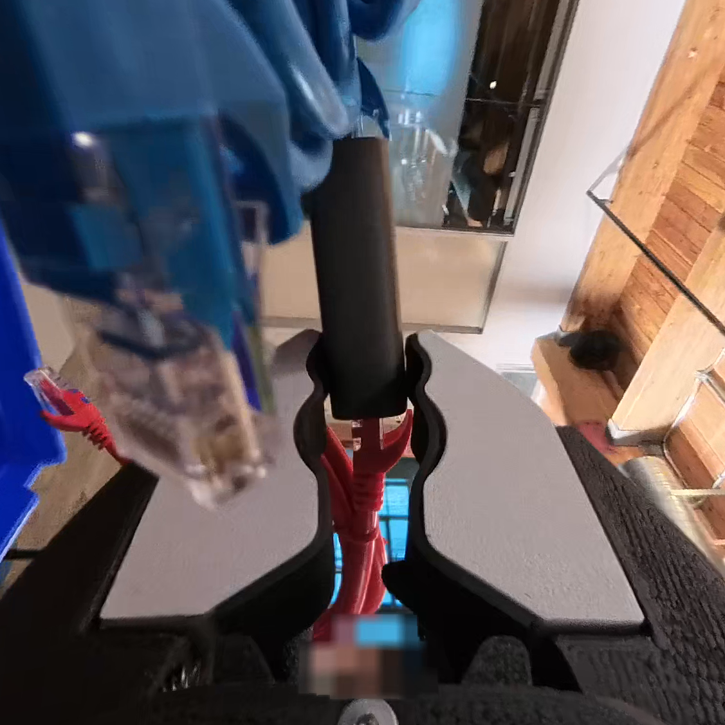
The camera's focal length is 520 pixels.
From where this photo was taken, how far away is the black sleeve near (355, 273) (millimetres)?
110
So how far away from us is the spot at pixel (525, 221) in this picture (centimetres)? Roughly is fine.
408
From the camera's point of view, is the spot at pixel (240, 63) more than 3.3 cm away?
Yes
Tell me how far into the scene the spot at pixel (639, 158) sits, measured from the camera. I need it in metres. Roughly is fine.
3.70
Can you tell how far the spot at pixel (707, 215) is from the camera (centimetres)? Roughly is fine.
339
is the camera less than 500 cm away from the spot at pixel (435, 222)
Yes
